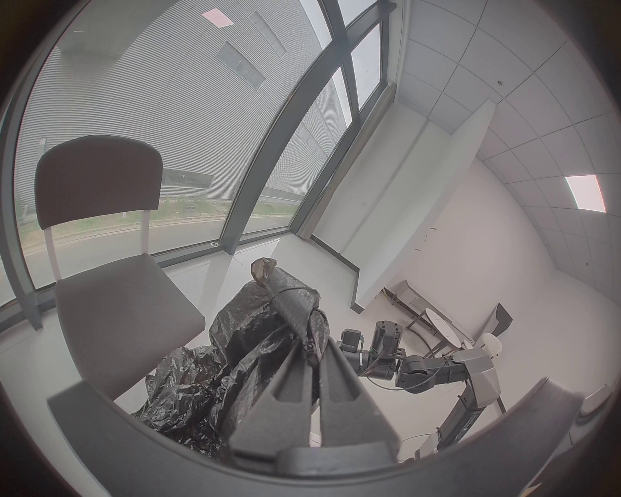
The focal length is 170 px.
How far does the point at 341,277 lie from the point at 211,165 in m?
2.08

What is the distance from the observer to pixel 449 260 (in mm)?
2289

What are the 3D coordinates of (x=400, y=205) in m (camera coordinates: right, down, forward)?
(1.486, -0.710, 2.481)

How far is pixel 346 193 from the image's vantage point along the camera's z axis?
2.69 m

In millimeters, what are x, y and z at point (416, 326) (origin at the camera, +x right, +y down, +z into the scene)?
(1781, 1292, 2355)

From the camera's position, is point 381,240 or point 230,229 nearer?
point 230,229

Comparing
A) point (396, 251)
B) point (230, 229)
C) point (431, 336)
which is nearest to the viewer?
point (230, 229)

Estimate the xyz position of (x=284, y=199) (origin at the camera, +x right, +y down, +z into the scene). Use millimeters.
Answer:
(-315, -620, 2007)

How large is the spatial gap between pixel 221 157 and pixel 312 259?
5.676 feet

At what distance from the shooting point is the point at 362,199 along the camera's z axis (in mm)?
2640

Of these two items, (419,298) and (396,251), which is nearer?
(396,251)

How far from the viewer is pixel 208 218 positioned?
3.765 feet

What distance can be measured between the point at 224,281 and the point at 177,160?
0.85 meters

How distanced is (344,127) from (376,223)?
157.1cm

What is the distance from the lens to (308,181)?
7.493 ft

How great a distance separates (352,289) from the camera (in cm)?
225.6

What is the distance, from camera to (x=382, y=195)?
2.53 meters

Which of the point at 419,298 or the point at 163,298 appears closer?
the point at 163,298

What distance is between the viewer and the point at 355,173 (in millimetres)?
2568

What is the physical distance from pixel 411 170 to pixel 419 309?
2329 mm

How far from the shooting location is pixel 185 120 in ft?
1.85

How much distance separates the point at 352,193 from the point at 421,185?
1140 mm

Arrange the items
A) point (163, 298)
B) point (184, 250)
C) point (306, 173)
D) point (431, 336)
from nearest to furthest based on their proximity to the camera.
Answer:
1. point (163, 298)
2. point (184, 250)
3. point (306, 173)
4. point (431, 336)
